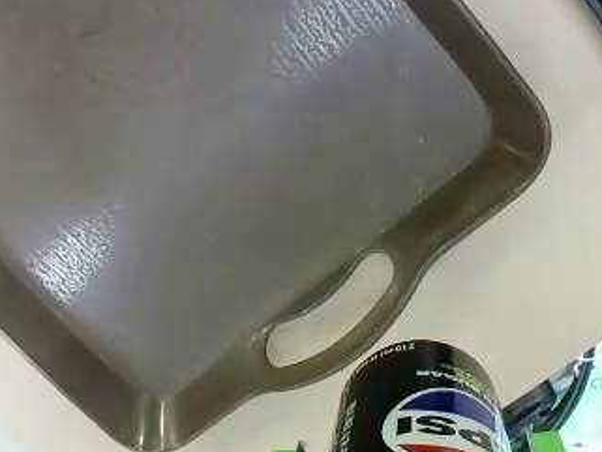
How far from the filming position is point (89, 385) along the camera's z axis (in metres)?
0.367

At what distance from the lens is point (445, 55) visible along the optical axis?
0.302 meters

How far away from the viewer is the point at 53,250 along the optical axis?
1.167 ft

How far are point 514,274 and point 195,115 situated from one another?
0.591 feet

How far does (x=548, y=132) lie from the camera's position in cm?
28.3

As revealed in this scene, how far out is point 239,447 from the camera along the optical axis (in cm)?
39.2

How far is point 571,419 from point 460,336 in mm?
227

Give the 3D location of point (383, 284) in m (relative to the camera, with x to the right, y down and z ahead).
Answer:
(0.041, 0.029, 0.338)

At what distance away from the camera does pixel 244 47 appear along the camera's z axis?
0.309 meters

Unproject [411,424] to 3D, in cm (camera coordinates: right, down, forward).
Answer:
(2.3, 4.1, 13.5)

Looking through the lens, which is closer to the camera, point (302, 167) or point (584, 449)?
point (302, 167)

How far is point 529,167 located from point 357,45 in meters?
0.097

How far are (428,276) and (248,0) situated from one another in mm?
163

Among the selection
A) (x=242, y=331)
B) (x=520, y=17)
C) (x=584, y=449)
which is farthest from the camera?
(x=584, y=449)

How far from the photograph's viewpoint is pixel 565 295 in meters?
0.339

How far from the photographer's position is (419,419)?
0.137 meters

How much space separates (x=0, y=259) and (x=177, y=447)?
0.480 feet

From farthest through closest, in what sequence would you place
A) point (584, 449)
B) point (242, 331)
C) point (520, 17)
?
point (584, 449)
point (242, 331)
point (520, 17)

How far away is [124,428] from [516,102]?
273mm

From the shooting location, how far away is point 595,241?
1.071ft

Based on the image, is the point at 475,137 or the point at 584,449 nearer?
the point at 475,137

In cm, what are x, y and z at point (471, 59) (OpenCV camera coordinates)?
(7.6, -7.7, 29.7)
